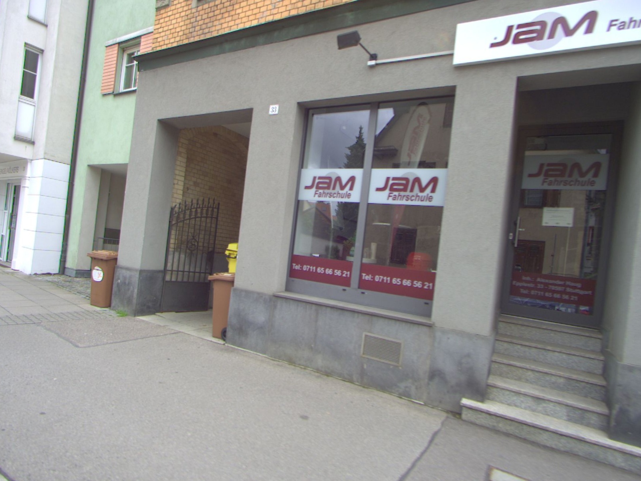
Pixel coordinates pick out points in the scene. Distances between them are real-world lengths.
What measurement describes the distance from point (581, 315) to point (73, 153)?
10.5 m

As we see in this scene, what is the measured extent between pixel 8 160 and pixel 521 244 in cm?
1159

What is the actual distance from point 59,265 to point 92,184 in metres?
2.07

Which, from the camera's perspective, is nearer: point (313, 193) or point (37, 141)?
point (313, 193)

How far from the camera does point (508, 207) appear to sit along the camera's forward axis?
14.4ft

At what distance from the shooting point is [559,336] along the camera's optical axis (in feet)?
14.6

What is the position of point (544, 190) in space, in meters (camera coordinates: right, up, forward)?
(2.68, 0.57, 4.93)

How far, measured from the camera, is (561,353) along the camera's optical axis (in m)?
4.25

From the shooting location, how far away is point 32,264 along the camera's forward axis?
8854 mm

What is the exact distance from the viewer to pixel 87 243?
936 centimetres

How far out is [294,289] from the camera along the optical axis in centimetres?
515

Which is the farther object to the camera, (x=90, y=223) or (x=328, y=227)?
(x=90, y=223)

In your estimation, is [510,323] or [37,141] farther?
[37,141]

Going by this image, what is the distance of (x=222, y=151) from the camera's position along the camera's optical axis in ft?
26.5

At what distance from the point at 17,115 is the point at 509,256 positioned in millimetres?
10923

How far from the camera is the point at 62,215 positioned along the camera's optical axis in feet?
30.6

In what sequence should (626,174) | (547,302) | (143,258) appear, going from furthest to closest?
(143,258)
(547,302)
(626,174)

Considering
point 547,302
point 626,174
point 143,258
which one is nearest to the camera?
point 626,174

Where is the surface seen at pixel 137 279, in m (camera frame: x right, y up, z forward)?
(-2.98, -0.62, 6.26)

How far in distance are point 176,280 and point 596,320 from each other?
6181 millimetres

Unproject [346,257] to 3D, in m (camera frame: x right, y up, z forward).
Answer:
(0.44, -0.29, 6.75)

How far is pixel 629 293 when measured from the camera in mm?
3613

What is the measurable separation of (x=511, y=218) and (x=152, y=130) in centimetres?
550
